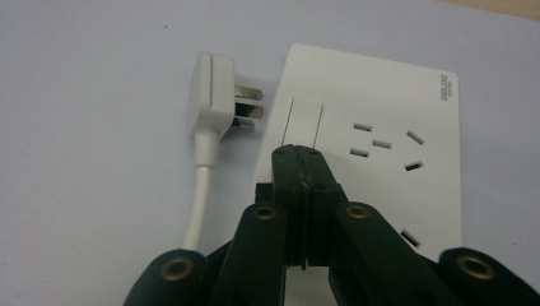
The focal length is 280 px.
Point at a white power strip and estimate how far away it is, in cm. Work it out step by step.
Position in the image: (366, 109)
Endpoints: (269, 121), (459, 170)
Size in pixels = √((459 - 269)² + (170 - 121)²) = 196 px
Actual size ≈ 8.5 cm
Distance from the camera = focal length × actual size / size in pixels = 280 × 8.5 / 196 = 12.1 cm
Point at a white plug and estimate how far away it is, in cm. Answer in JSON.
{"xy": [214, 109], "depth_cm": 12.1}
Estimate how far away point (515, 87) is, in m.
0.163
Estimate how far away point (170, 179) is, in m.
0.143
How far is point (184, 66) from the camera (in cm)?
17.2
